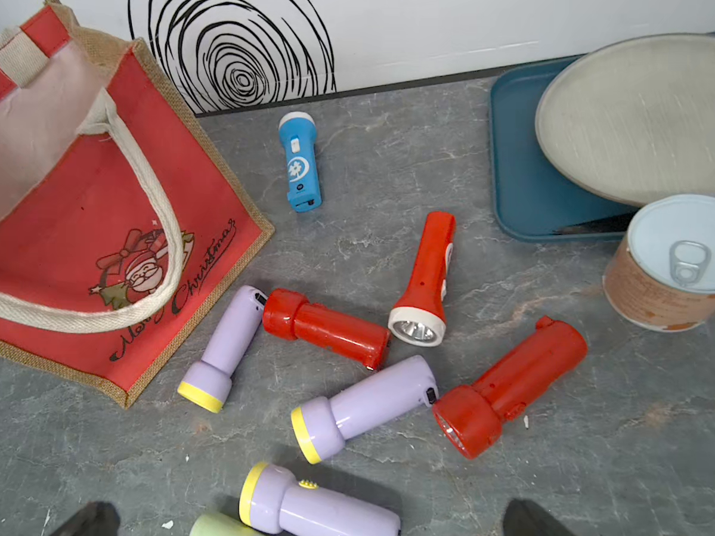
required lateral move for the white lid near (708, 222) = right
forward reach from the gripper tips to the tan can near (692, 254) (cm) = 19.5
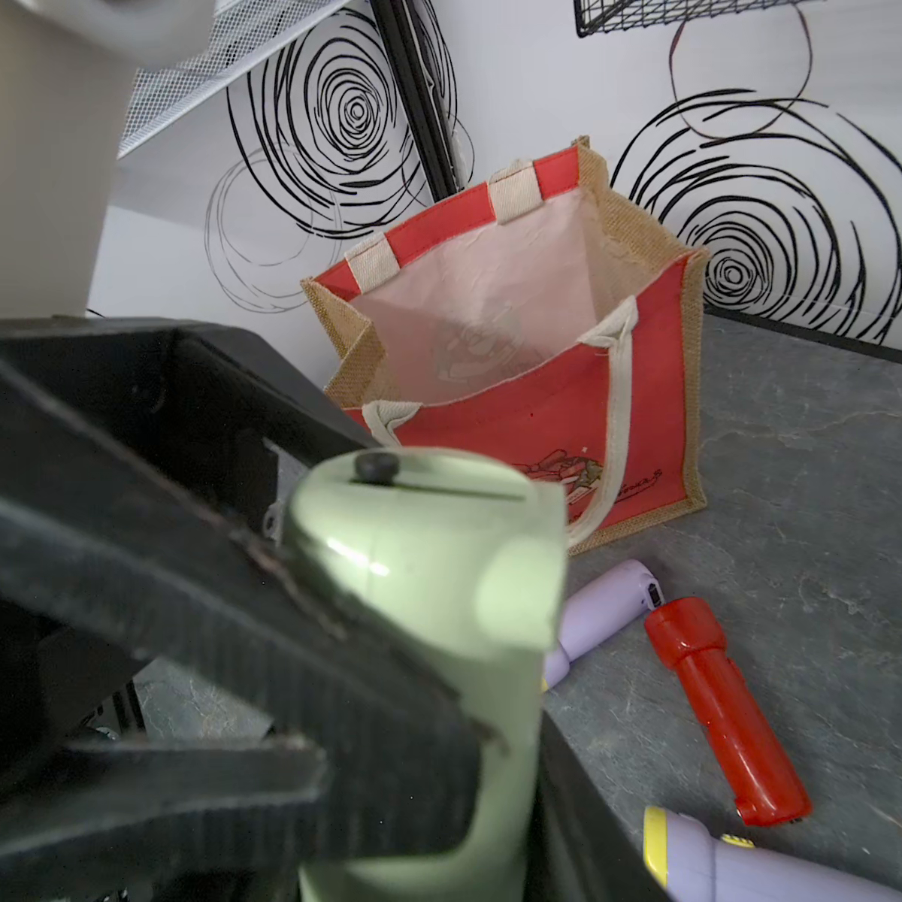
required lateral move for the red flashlight near (688, 637) = right
forward reach from the gripper tips to the red flashlight near (688, 637) (cm) = 18.7
